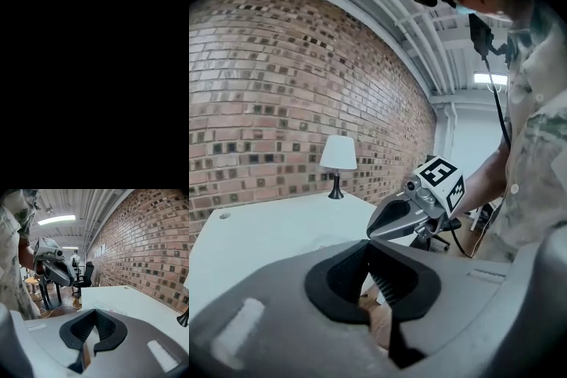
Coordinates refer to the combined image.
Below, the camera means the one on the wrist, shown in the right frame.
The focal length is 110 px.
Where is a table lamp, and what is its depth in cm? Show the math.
Position in the image: (336, 161)
Edges: (322, 167), (356, 167)
Span in pixels = 356 - 322 = 34 px
True span ≈ 17.7 cm
Depth = focal length · true span / span in pixels = 110 · 17.7 / 34 = 57.3 cm
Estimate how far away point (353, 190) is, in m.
0.909
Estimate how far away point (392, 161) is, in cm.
122.0
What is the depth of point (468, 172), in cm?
194.7
